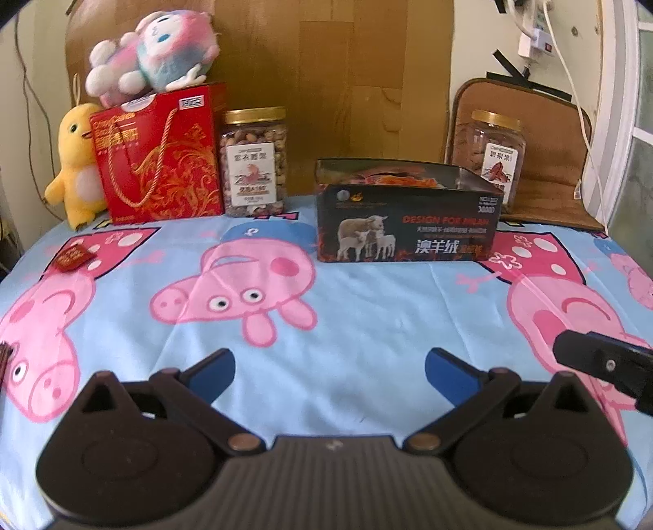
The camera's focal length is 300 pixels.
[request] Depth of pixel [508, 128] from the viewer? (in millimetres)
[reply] 378
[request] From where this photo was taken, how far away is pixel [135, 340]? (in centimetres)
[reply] 21.0
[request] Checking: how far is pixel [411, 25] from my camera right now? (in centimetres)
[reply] 35.9
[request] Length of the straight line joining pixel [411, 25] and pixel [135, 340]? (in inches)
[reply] 22.7
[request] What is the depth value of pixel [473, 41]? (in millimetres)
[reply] 372
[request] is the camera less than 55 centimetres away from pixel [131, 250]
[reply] Yes
